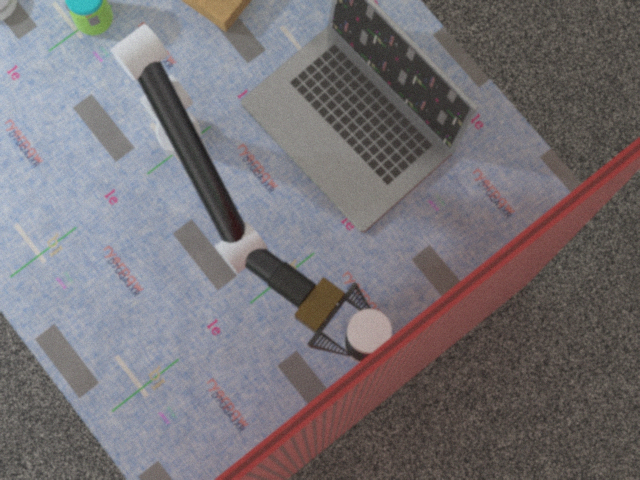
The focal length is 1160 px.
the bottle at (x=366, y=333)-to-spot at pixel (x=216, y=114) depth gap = 0.33 m
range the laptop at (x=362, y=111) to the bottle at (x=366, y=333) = 0.49 m
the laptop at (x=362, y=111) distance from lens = 2.11 m
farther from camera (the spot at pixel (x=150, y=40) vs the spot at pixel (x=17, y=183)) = the spot at pixel (x=17, y=183)
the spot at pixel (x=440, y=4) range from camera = 3.04 m
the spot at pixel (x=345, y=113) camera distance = 2.11 m
